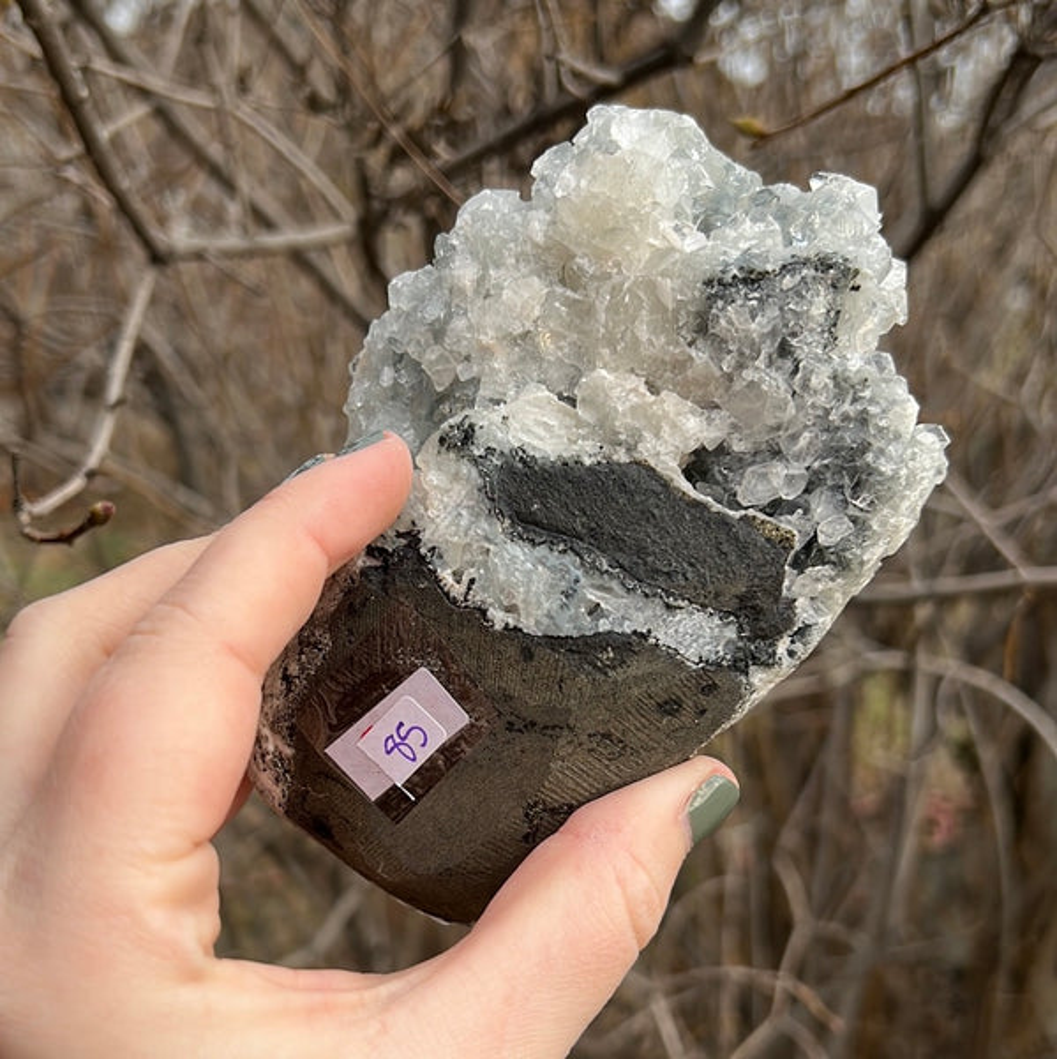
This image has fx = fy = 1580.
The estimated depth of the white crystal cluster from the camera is twenty-five centimetres.
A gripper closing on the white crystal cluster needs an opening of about nine centimetres.
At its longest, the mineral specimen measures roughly thirteen centimetres.
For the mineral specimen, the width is nine centimetres.
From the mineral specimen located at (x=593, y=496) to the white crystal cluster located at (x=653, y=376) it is two centimetres.
